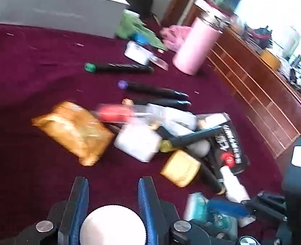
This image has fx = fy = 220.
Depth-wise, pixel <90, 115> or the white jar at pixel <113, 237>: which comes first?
the white jar at pixel <113, 237>
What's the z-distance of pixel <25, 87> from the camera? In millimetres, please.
270 mm
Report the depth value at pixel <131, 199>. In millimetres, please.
236 mm
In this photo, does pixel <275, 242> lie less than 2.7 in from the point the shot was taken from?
nope
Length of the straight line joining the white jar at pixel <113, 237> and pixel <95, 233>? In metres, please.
0.007 m
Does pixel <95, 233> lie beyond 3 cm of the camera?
yep
